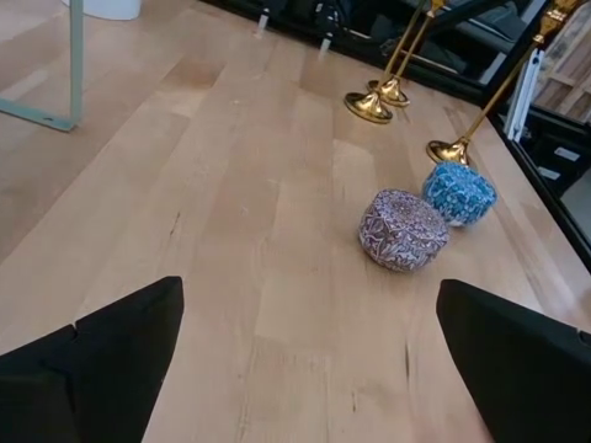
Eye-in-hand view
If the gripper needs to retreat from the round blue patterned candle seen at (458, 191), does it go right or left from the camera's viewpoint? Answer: left
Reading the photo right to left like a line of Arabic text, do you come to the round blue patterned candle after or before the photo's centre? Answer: before
